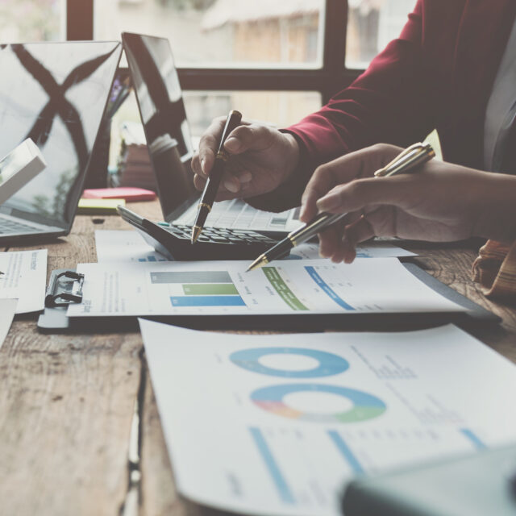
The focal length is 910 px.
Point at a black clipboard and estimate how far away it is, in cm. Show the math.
Position in the image: (73, 295)
Endpoints: (45, 314), (496, 318)
Size in the image = √((496 − 45)² + (318 − 314)²) = 451 px
Actual size ≈ 26.7 cm
Distance from the camera = focal length × actual size / size in the image = 910 × 26.7 / 451 = 53.9 cm
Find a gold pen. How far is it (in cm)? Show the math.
Position in the image: (327, 220)
Endpoints: (247, 270), (431, 146)
Size in the image = √((431 − 247)² + (270 − 146)²) = 222 px
Actual size ≈ 14.4 cm
Distance from the camera = focal length × actual size / size in the image = 910 × 14.4 / 222 = 59.0 cm
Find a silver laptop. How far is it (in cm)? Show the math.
Position in the image: (50, 121)
Endpoints: (16, 240), (67, 42)
Size in the image = √((67 − 16)² + (240 − 42)²) = 204 px
Actual size ≈ 21.1 cm
Distance from the camera = focal length × actual size / size in the image = 910 × 21.1 / 204 = 94.1 cm
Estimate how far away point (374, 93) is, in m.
1.02
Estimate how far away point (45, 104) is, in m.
0.95
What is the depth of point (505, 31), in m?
0.88
